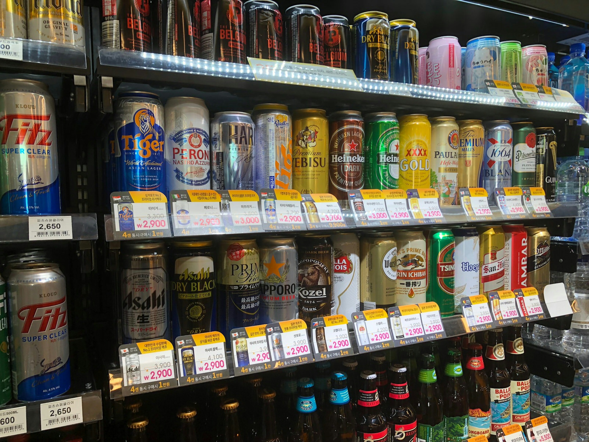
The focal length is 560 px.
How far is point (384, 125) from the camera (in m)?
0.897
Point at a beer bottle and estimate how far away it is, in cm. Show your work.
Pixel: (518, 375)
Opposite edges: (513, 326), (522, 425)
Size in the image = √((522 − 513)² + (425 − 326)²) = 99 px
Real size ≈ 18.5 cm
Distance = focal length × real size ÷ size in the image = 560 × 18.5 ÷ 99 = 104.6 cm
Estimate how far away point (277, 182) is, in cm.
83.1
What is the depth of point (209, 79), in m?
0.751
